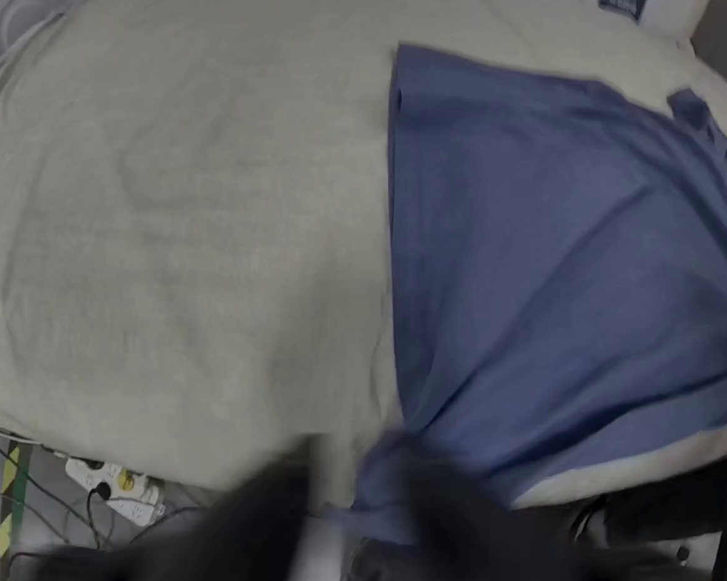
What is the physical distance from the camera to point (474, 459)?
19.7 centimetres

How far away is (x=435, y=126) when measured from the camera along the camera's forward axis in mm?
286

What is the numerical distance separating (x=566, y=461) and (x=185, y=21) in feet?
2.263

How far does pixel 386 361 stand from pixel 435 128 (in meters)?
0.204

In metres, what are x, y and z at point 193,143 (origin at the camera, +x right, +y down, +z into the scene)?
(-0.146, -0.127, 0.268)

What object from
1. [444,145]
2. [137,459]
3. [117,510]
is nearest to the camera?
[137,459]

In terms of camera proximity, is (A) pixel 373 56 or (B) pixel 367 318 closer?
(B) pixel 367 318

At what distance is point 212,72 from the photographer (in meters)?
0.318

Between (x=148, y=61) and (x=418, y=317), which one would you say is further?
(x=148, y=61)

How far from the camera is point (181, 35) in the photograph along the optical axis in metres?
0.368

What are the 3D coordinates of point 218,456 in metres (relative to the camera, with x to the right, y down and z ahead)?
(-0.086, 0.101, 0.189)

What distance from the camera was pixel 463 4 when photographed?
1.474ft

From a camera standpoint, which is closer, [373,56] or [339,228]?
[339,228]

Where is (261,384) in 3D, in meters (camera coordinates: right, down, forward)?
(-0.059, 0.055, 0.197)

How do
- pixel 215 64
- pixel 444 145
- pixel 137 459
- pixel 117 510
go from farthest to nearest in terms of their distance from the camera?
pixel 117 510
pixel 215 64
pixel 444 145
pixel 137 459

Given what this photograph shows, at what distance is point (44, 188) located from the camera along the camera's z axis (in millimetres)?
247

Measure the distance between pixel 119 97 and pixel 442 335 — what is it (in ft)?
1.373

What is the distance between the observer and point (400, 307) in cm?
21.9

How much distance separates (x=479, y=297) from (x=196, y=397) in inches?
7.41

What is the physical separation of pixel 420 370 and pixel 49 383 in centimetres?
27.1

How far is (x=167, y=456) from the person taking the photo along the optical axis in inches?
7.53

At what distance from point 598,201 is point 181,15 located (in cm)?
63.7

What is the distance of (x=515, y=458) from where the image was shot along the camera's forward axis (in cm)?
19.8
